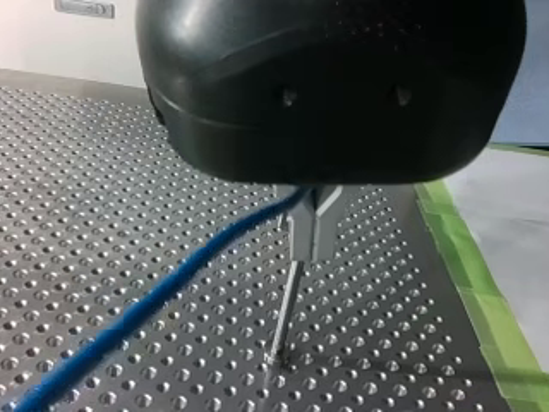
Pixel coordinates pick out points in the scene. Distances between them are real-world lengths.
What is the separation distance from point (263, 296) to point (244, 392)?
0.293ft

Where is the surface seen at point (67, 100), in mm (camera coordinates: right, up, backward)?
(-250, 127, -636)

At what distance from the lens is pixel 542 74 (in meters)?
0.90

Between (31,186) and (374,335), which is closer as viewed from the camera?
(374,335)

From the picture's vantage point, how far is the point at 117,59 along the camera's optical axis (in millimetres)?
1128

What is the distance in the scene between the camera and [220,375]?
0.32 m

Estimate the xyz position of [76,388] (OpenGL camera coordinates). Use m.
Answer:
(-0.113, -0.104, -0.295)

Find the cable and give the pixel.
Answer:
[162, 297]

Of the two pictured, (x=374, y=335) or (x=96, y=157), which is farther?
(x=96, y=157)

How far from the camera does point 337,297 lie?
40.3cm

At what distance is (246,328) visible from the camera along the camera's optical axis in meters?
0.36

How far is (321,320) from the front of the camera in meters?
0.38

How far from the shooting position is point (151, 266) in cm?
39.8

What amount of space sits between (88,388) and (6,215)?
0.638 feet

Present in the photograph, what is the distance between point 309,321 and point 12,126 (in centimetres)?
38.9

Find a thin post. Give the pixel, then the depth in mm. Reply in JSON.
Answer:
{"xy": [287, 304], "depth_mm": 312}

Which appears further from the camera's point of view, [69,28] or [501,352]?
[69,28]

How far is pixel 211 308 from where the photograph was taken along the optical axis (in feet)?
1.22

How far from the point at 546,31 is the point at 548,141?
33.2cm
